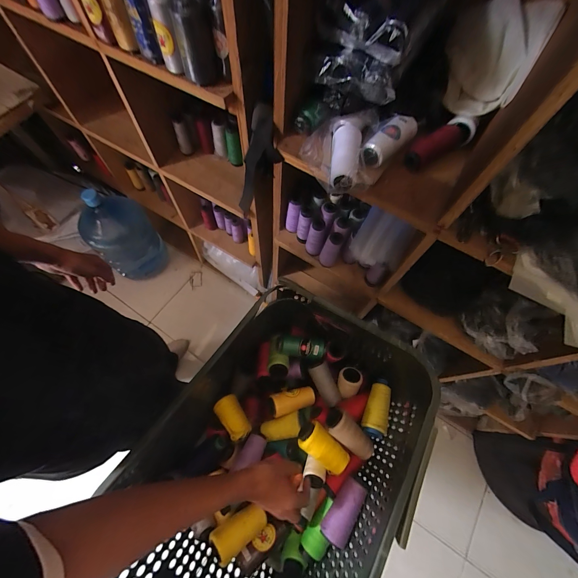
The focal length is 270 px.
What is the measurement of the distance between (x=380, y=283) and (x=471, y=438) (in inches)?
37.88

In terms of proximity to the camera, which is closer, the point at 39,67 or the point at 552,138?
the point at 552,138

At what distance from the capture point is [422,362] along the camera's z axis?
0.493 meters

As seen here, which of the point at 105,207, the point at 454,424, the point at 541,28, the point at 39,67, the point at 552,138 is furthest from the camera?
the point at 454,424

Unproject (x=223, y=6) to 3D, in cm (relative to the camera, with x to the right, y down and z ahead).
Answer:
(-9.6, -41.3, 40.0)

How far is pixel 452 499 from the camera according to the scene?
3.538 feet

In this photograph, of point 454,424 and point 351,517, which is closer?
point 351,517

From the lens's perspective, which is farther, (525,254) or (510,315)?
(510,315)

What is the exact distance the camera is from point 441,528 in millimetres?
1033

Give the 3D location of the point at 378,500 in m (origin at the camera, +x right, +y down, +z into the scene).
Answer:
(0.161, 0.379, 0.489)

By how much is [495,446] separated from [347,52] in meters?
1.276

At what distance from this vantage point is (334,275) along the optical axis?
749mm

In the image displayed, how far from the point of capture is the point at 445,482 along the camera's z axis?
1101mm

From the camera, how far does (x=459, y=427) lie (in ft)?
3.799

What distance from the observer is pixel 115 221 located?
3.637ft

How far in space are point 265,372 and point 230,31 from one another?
0.633 meters

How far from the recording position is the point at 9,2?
599 mm

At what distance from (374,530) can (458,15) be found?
2.595 feet

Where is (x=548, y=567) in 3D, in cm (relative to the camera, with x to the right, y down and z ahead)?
(93.6, 100.2, 98.5)

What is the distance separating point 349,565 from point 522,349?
514 mm

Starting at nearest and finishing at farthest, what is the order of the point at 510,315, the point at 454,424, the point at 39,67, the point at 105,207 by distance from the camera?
1. the point at 510,315
2. the point at 39,67
3. the point at 105,207
4. the point at 454,424

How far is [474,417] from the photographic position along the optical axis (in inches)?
42.48

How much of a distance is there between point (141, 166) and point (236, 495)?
3.774ft
